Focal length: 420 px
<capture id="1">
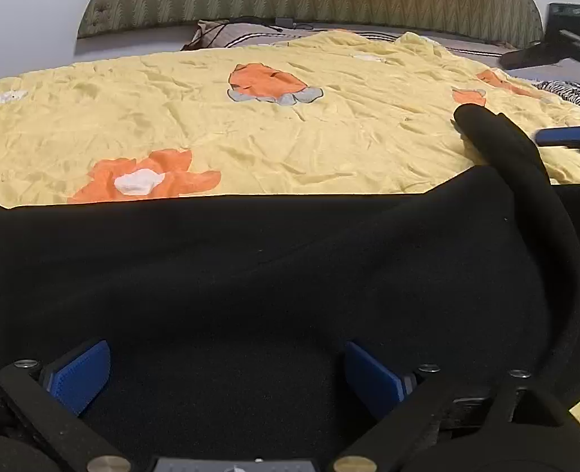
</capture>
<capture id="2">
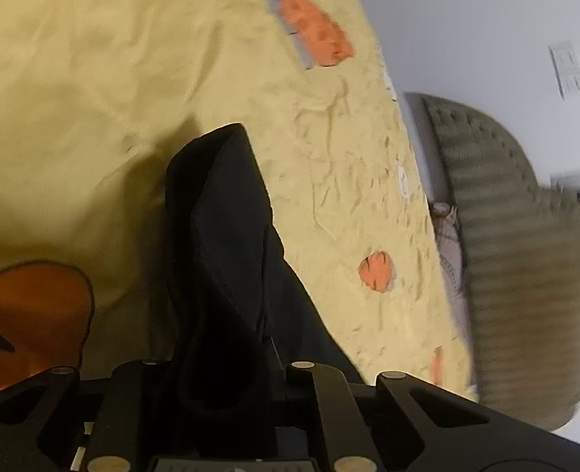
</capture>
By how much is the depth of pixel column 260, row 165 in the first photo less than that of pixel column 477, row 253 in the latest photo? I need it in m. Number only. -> 1.197
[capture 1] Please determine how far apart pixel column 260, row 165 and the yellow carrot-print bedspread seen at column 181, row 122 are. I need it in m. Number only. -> 0.109
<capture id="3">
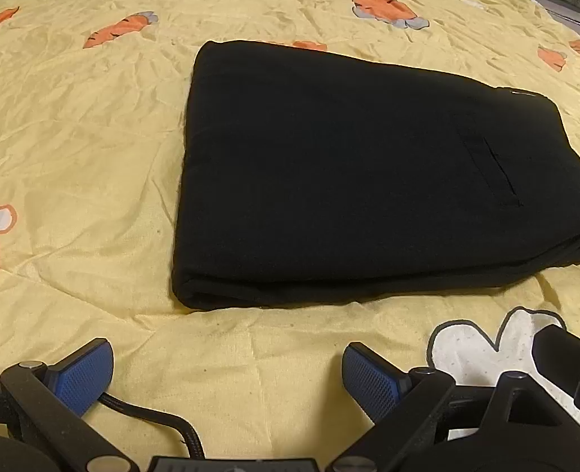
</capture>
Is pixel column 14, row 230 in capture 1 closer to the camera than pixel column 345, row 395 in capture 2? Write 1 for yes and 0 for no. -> 0
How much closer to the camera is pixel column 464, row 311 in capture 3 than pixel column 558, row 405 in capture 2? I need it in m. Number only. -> 1.497
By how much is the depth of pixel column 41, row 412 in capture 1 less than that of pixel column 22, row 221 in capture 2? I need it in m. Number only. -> 0.048
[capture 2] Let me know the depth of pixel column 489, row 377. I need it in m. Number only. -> 1.742
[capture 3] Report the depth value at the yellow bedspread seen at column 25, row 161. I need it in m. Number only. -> 0.222
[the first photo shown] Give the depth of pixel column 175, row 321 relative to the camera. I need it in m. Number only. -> 0.144
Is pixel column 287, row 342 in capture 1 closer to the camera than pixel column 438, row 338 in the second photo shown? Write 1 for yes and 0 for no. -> 1
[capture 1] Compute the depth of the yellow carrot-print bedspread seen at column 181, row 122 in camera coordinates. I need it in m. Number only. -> 0.342
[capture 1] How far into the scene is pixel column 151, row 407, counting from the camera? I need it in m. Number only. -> 0.118
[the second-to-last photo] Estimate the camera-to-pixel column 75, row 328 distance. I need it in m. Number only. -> 0.127
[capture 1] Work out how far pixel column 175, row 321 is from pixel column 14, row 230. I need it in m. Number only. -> 0.112
